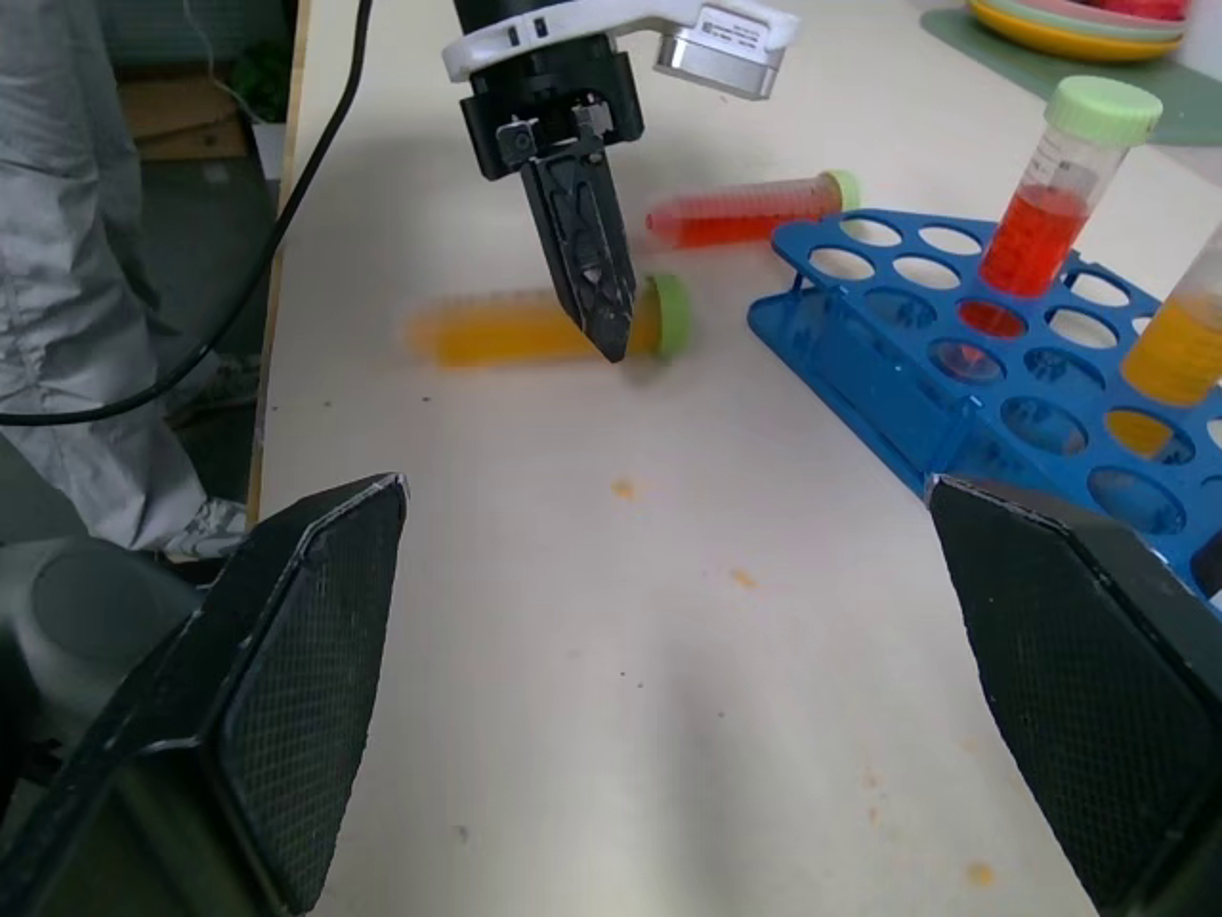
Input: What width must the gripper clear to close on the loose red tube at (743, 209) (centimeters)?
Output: 2.7 cm
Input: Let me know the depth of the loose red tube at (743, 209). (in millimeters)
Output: 371 mm
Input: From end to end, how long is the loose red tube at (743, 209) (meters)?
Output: 0.111 m
